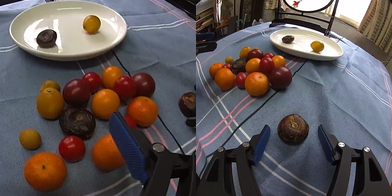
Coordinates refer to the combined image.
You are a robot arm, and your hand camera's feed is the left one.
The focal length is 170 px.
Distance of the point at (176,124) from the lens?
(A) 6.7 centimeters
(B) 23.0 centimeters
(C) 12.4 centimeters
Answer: (B) 23.0 centimeters
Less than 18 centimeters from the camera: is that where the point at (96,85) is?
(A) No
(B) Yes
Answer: (A) No
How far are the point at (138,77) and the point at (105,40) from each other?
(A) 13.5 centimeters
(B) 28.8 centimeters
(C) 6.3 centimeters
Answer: (A) 13.5 centimeters
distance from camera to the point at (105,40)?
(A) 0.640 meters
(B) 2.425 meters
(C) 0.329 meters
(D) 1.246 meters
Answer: (C) 0.329 meters
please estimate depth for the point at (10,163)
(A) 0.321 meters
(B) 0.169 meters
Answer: (B) 0.169 meters
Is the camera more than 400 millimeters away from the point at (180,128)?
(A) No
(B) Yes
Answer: (A) No
